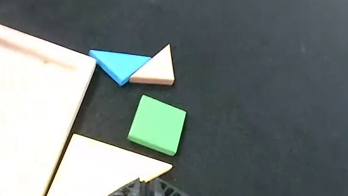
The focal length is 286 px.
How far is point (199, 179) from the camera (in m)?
0.20
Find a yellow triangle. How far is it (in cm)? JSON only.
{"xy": [93, 176], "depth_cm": 18.1}
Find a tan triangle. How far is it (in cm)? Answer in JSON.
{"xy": [157, 69], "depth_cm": 21.3}
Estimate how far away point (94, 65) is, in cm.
20.4
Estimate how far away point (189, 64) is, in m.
0.23
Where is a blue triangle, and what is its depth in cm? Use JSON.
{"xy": [118, 62], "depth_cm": 20.7}
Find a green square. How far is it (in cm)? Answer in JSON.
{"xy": [157, 124], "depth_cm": 19.5}
